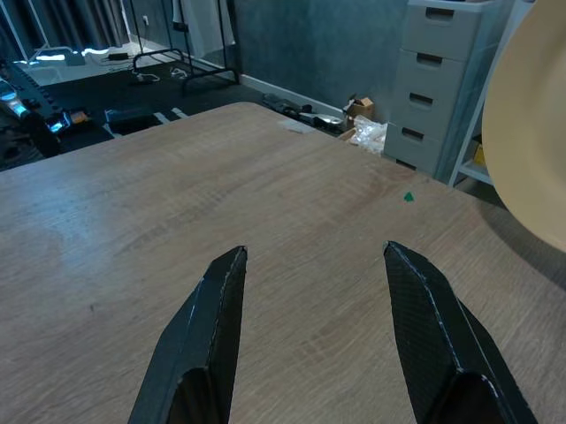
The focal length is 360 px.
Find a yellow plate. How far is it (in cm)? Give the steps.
Pixel: (523, 132)
Edge pixels: (523, 20), (523, 224)
Size in the image = 224 − 20 = 204 px
True size ≈ 17.2 cm
Distance from the camera = focal length × true size / size in the image = 360 × 17.2 / 204 = 30.4 cm
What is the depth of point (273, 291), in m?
0.271
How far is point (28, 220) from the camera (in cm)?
34.6
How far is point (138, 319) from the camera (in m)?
0.253
